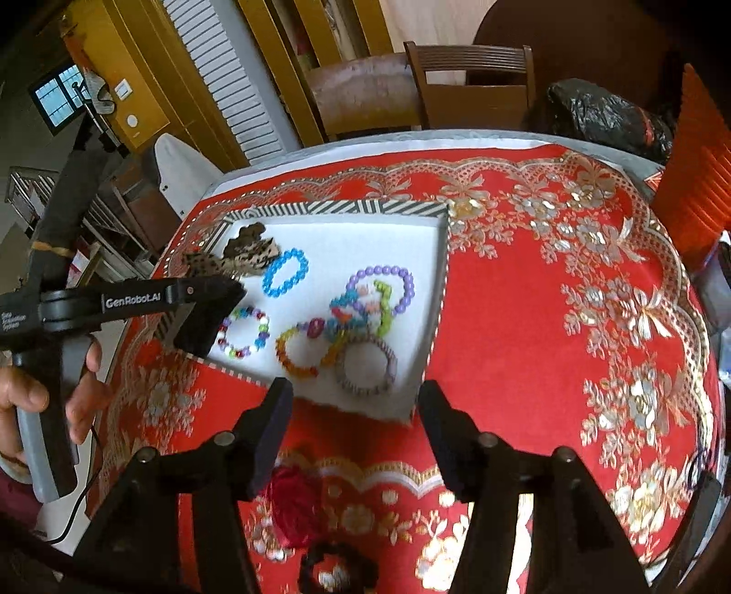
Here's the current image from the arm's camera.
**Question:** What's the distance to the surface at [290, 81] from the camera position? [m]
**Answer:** 0.722 m

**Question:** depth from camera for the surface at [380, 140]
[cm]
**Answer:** 46.9 cm

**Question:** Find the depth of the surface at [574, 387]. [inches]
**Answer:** 7.1 in

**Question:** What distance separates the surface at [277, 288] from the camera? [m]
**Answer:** 0.319 m

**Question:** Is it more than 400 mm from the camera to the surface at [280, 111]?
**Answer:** yep

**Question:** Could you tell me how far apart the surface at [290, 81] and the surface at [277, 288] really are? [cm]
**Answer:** 89.7 cm

